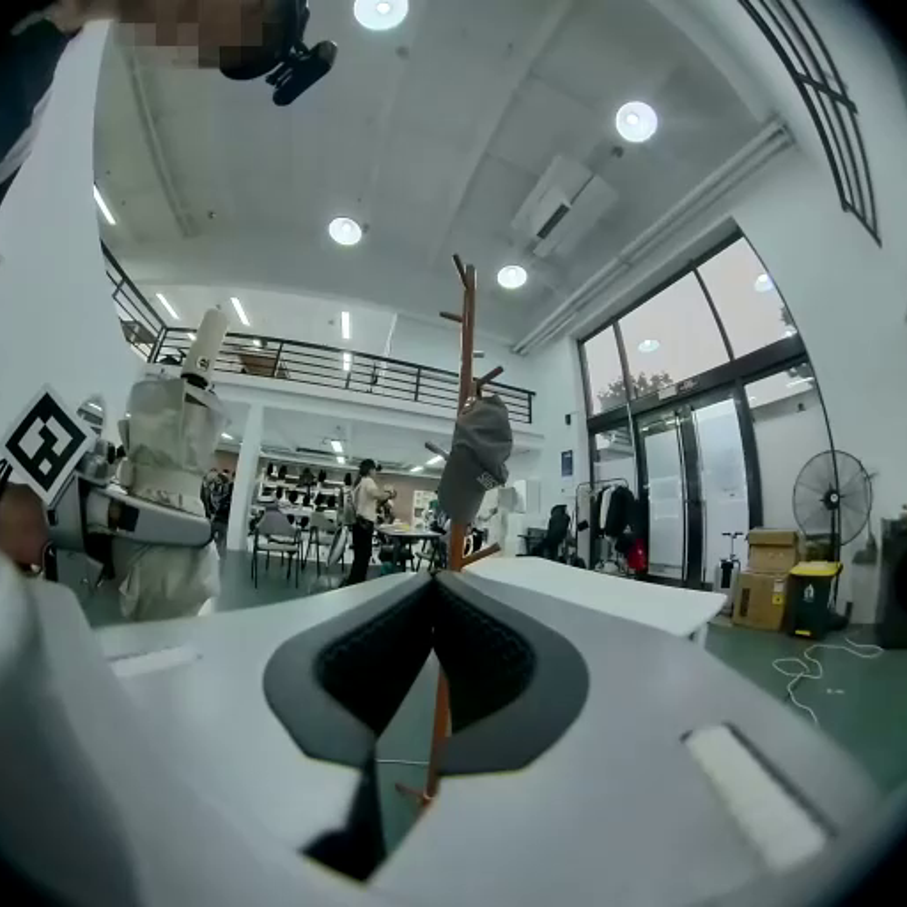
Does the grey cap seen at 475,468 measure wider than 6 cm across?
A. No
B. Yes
B.
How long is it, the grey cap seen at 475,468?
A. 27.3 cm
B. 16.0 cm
A.
